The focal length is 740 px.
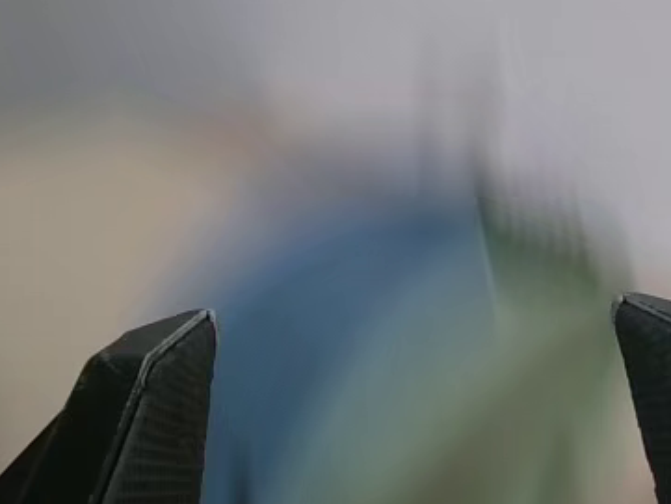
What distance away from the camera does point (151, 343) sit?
0.082 meters

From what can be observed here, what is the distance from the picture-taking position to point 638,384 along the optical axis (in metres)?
0.096

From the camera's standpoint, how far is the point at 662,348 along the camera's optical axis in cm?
8.8

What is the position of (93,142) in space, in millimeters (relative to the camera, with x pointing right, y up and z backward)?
(-269, 121, -825)

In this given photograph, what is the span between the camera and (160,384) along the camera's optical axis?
0.252 ft

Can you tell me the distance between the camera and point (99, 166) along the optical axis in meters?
0.793

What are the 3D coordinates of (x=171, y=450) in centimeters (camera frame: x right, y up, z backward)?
(-1.8, -2.1, -7.8)

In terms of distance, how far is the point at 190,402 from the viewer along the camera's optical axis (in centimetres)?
8.8

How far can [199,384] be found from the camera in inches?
3.64

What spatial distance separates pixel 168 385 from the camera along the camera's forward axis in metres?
0.079

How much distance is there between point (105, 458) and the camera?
6.4 cm
